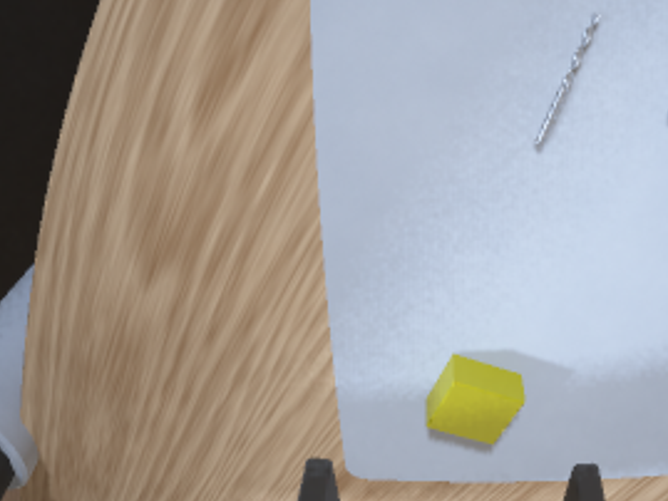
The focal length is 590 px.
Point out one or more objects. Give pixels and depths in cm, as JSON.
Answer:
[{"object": "block", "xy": [473, 400], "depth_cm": 23.7}]

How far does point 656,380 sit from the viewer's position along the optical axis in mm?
243

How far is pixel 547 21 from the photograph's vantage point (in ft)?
0.56

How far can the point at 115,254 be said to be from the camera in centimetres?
24.9

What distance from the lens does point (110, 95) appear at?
21.0cm

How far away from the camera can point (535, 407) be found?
0.856 ft

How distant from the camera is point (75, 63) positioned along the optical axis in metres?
0.82

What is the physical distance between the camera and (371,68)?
191 millimetres

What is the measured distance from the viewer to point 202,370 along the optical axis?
27.8 centimetres
